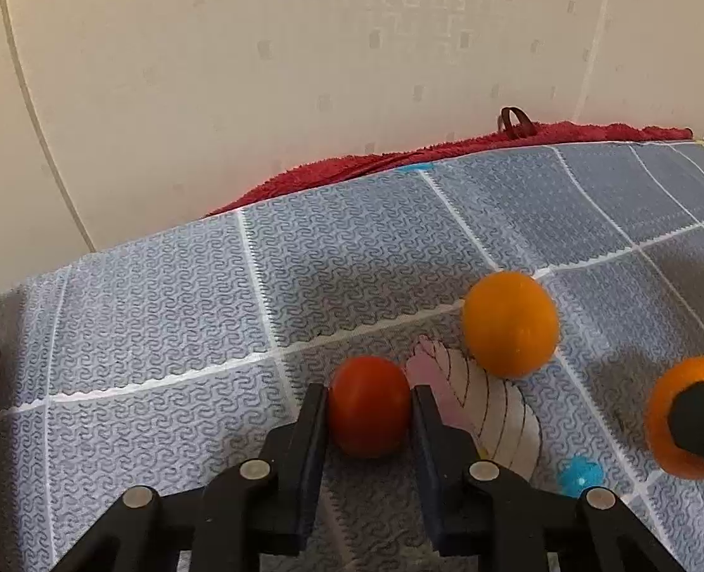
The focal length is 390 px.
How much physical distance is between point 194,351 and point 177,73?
0.142 metres

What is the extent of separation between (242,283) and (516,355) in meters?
0.116

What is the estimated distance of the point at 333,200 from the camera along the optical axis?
205 mm

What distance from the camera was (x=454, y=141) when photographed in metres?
0.265

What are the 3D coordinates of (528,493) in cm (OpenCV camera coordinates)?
(3.6, 4.2, 6.6)

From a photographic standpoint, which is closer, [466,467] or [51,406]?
[466,467]

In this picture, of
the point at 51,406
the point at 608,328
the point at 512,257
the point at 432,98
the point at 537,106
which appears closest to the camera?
the point at 51,406

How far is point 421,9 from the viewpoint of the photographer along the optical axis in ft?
0.605

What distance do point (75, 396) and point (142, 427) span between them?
3.8 cm

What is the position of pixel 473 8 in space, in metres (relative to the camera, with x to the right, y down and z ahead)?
(0.074, -0.174, 0.190)

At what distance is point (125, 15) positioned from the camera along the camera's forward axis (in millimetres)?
134

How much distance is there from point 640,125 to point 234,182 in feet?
1.366

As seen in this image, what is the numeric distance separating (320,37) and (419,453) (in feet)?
0.667

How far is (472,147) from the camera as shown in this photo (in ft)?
0.819

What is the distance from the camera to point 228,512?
0.205 feet

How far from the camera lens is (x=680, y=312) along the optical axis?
0.515 feet

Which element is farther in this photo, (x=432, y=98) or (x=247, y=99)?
(x=432, y=98)

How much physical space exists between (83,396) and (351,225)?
0.148 metres

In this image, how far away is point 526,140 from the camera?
0.826ft

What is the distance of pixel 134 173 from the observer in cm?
19.9

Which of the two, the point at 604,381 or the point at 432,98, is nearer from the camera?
the point at 604,381

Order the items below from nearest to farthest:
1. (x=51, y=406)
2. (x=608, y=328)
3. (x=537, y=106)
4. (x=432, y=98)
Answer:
(x=51, y=406) < (x=608, y=328) < (x=432, y=98) < (x=537, y=106)

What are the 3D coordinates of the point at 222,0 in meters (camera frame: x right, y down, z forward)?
(-0.066, -0.142, 0.149)
